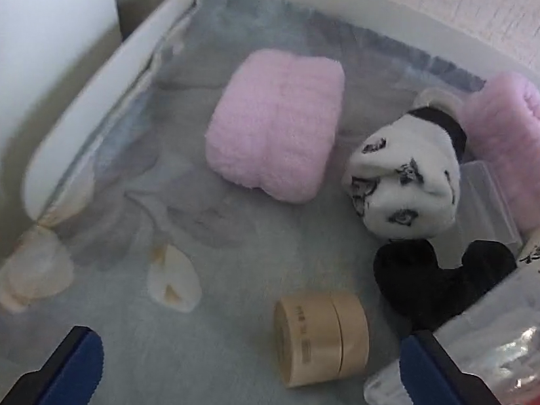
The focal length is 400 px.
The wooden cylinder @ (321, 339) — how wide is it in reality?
3.6 centimeters
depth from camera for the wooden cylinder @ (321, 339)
14.3 centimeters
